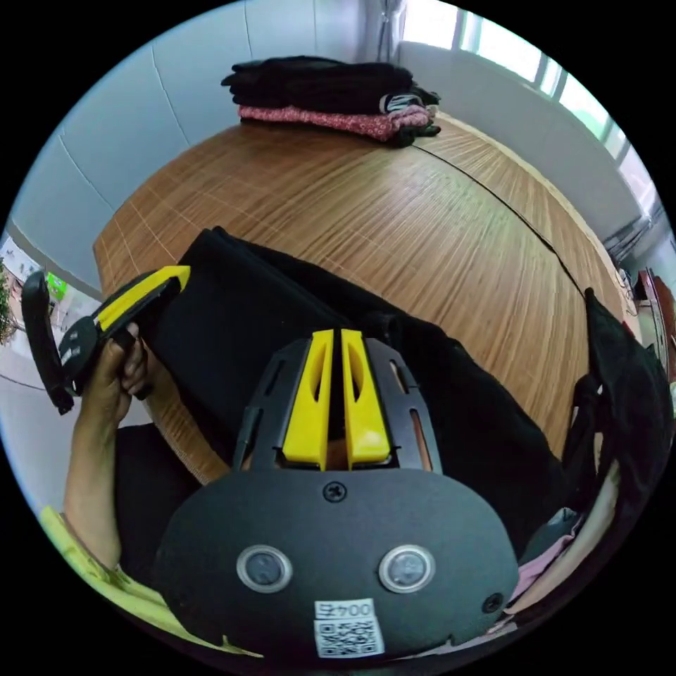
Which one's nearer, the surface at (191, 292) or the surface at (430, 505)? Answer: surface at (430, 505)
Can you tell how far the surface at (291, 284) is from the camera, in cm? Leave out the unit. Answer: 17.2
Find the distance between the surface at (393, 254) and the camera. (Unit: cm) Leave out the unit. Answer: 22.6
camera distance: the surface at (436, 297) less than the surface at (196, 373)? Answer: No.
